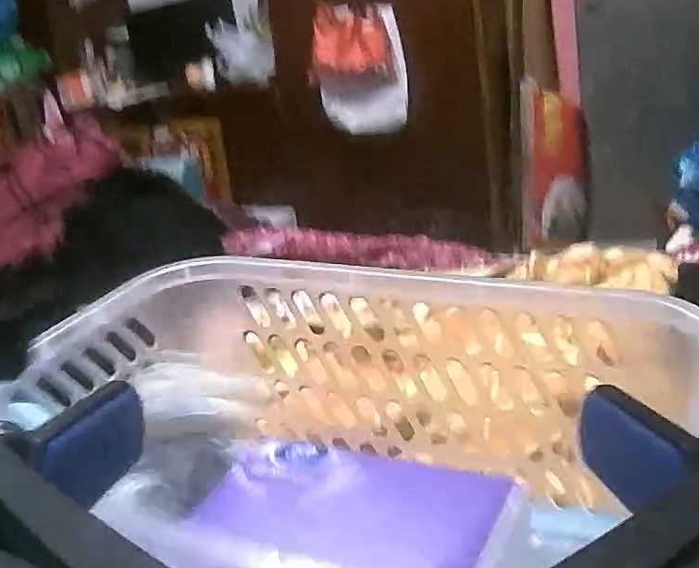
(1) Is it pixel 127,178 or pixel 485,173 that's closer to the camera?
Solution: pixel 127,178
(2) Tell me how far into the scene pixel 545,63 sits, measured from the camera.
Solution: roughly 2.50 meters
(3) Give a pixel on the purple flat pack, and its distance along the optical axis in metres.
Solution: 361,513, 0.25 meters
